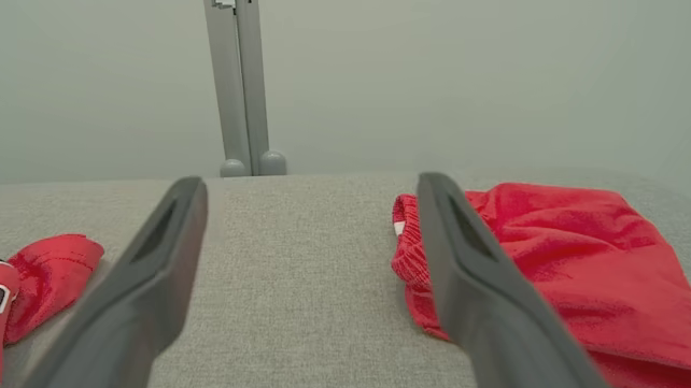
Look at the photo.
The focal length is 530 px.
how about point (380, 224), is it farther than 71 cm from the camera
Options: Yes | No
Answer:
No
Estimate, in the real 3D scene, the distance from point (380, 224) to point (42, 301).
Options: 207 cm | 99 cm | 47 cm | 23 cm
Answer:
23 cm
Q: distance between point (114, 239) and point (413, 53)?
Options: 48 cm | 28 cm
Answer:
48 cm
